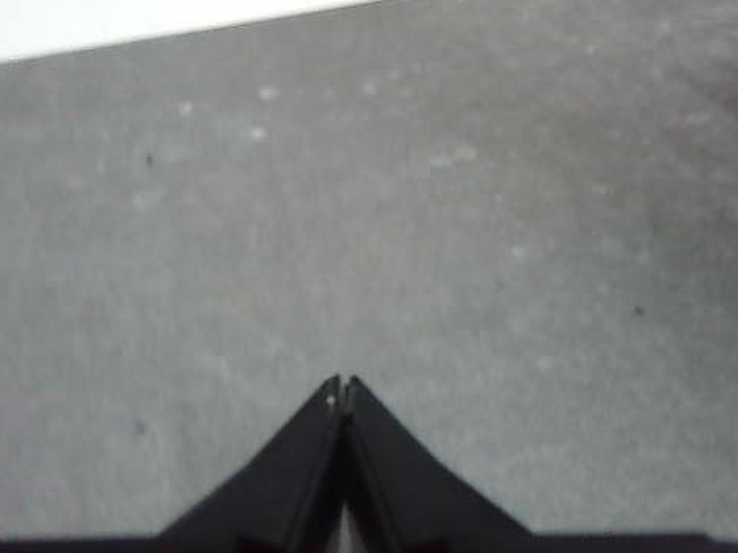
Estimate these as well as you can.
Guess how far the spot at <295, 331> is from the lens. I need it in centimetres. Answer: 32.6 centimetres
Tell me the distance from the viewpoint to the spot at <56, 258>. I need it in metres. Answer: 0.388 metres
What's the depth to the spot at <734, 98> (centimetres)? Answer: 48.1 centimetres
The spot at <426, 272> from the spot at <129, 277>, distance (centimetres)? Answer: 15.6 centimetres
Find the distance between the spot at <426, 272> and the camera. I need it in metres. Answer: 0.355 metres
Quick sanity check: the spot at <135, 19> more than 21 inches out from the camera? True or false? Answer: true
